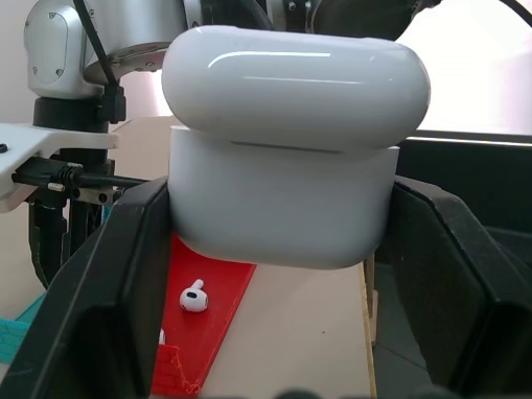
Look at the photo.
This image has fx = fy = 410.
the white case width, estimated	5 centimetres.
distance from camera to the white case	8 centimetres.
